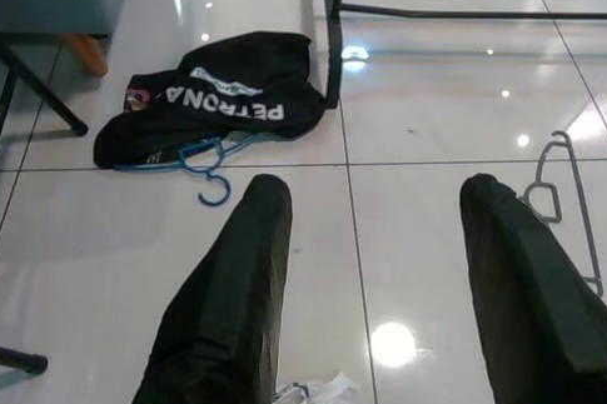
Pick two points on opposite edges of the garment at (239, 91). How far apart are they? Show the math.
True size ≈ 33.7 cm
Endpoints: (117, 115), (306, 78)
Apparent size = √((306 - 117)² + (115 - 78)²) = 193 px
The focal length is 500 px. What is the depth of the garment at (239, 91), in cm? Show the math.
Depth = focal length × true size / apparent size = 500 × 33.7 / 193 = 87.3 cm
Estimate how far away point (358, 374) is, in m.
0.689
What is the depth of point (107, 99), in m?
0.904
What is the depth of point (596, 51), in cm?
111.6
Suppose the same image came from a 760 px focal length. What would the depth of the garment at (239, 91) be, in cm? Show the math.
Depth = focal length × true size / apparent size = 760 × 33.7 / 193 = 132.7 cm
